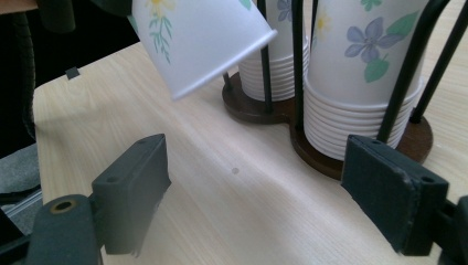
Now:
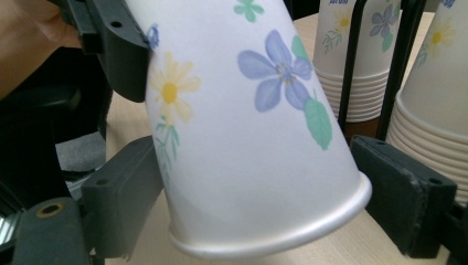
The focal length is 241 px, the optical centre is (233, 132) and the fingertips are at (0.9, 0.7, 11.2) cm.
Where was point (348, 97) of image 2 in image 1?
[269, 79]
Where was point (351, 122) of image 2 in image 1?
[275, 101]
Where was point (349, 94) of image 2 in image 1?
[269, 76]
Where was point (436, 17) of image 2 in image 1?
[317, 5]
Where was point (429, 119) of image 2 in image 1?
[328, 96]
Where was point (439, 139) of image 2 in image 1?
[340, 111]
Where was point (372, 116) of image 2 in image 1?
[289, 95]
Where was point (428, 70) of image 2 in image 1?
[320, 52]
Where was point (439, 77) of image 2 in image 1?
[327, 59]
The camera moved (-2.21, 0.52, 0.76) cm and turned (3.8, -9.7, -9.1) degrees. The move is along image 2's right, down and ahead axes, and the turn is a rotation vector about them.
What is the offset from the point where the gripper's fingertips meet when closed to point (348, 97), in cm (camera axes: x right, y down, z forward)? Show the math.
Match in image 1: (269, 79)
Lens distortion: small
Without the rotation = (269, 79) rotated by (-3.8, 9.7, 9.1) degrees = (318, 103)
Disparity in x = 318 - 348 = -30 px
Pixels from centre = 318 - 233 = 85 px
Depth = (focal length * move right - pixels from centre * move ahead) / disparity = (241 * (-2.21) - 85 * 0.76) / (-30) = (-532.61 - 64.6) / (-30) = -597.21 / (-30) = 19.9 cm
Right of the camera = (x - centre x) * depth / focal length = (348 - 233) * 19.9 / 241 = 9.5 cm
Down from the camera = (y - centre y) * depth / focal length = (97 - 132) * 19.9 / 241 = -2.9 cm
From the fingertips = (right, down, depth) - fingertips = (9.5, -2.9, 19.9) - (0.9, 0.7, 11.2) = (8.6, -3.6, 8.7) cm
Is that point where the fingertips would close? no
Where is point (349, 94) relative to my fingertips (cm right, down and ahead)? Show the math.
Match in image 1: (269, 76)
Lens distortion: small
Without the rotation = (269, 76) rotated by (-3.8, 9.7, 9.1) degrees = (319, 100)
Disparity in x = 319 - 349 = -30 px
Pixels from centre = 319 - 233 = 86 px
Depth = (focal length * move right - pixels from centre * move ahead) / disparity = (241 * (-2.21) - 86 * 0.76) / (-30) = (-532.61 - 65.36) / (-30) = -597.97 / (-30) = 19.9 cm
Right of the camera = (x - centre x) * depth / focal length = (349 - 233) * 19.9 / 241 = 9.6 cm
Down from the camera = (y - centre y) * depth / focal length = (94 - 132) * 19.9 / 241 = -3.1 cm
From the fingertips = (right, down, depth) - fingertips = (9.6, -3.1, 19.9) - (0.9, 0.7, 11.2) = (8.7, -3.8, 8.7) cm
Is that point where the fingertips would close? no
